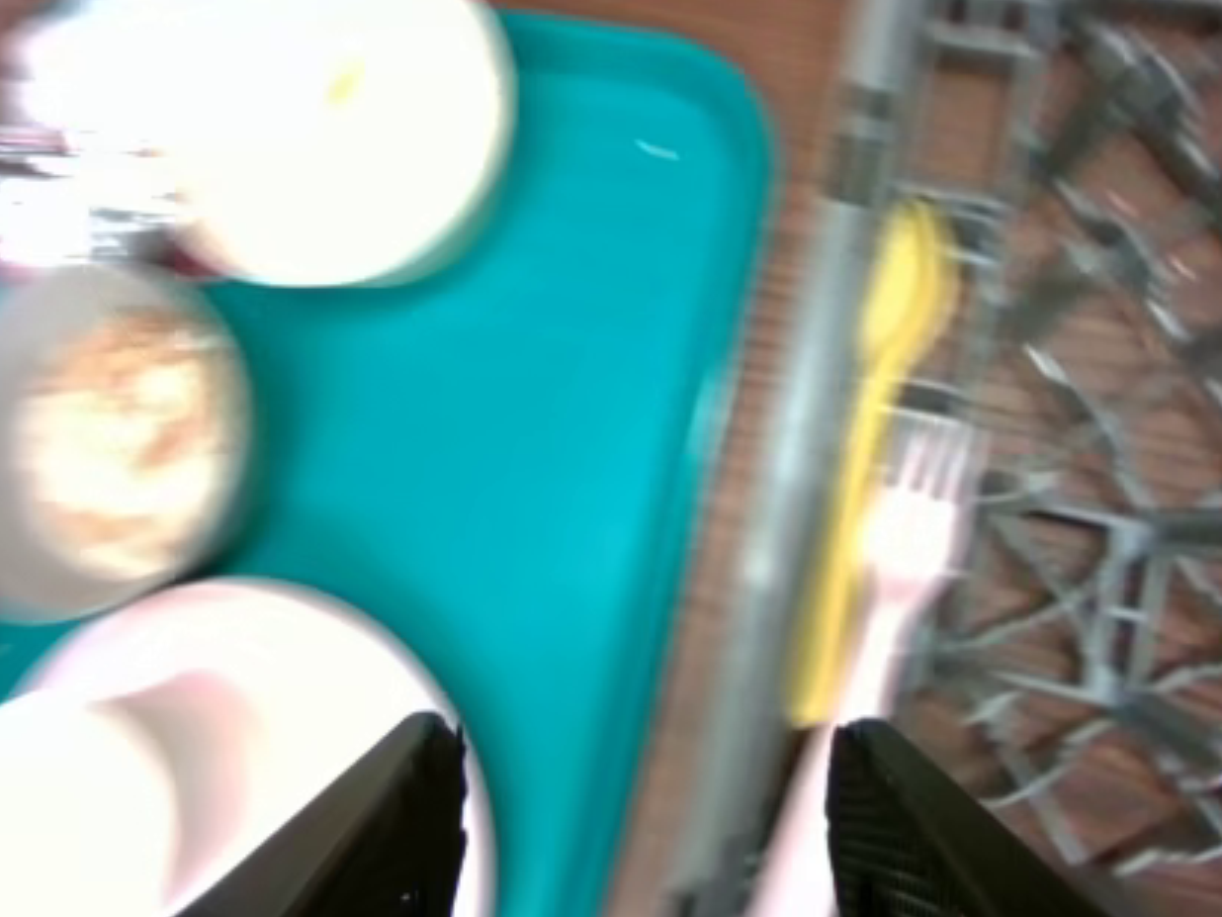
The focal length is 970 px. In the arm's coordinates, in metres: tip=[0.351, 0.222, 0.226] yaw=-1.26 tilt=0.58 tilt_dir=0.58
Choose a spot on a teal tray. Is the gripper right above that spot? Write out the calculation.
Teal tray: pixel (493, 399)
Where the gripper would land: (737, 636)
Offset right in the picture ≈ -0.093 m
Offset up in the picture ≈ 0.071 m
Picture right, in the arm's axes = (cos(yaw), sin(yaw)) = (cos(-1.26), sin(-1.26)) = (0.306, -0.952)
Picture up, in the arm's axes = (-sin(yaw), cos(yaw)) = (0.952, 0.306)
Move = offset right × picture right + offset up × picture up = -0.093 × (0.306, -0.952) + 0.071 × (0.952, 0.306) = (0.039, 0.110) m
Target = tip + move = (0.351, 0.222) + (0.039, 0.110) = (0.390, 0.332) m
Distance to move = √(0.039² + 0.110²) = 0.117 m
Lined up (within 0.02 m)? 0.117 ≥ 0.02, so no
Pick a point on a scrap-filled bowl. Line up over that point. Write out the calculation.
Scrap-filled bowl: pixel (78, 431)
Where the gripper would land: (737, 636)
Offset right in the picture ≈ -0.252 m
Offset up in the picture ≈ 0.060 m
Picture right, in the arm's axes = (cos(yaw), sin(yaw)) = (cos(-1.26), sin(-1.26)) = (0.306, -0.952)
Picture up, in the arm's axes = (-sin(yaw), cos(yaw)) = (0.952, 0.306)
Move = offset right × picture right + offset up × picture up = -0.252 × (0.306, -0.952) + 0.060 × (0.952, 0.306) = (-0.020, 0.258) m
Target = tip + move = (0.351, 0.222) + (-0.020, 0.258) = (0.331, 0.480) m
Distance to move = √((-0.020)² + 0.258²) = 0.259 m
Already lined up (within 0.02 m)? 0.259 ≥ 0.02, so no
